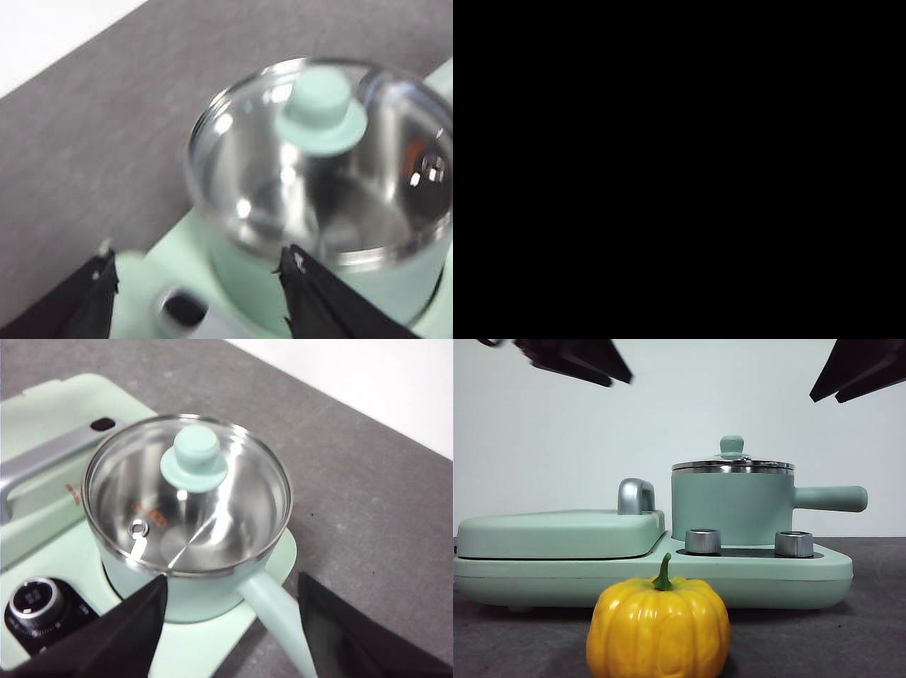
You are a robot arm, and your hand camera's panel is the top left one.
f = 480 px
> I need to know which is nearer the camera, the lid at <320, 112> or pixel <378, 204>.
lid at <320, 112>
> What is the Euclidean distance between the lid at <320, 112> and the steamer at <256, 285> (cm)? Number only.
10.0
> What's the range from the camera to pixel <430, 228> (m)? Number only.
0.242
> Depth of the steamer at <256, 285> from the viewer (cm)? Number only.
27.1
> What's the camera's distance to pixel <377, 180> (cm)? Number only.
31.6
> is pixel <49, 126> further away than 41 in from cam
No
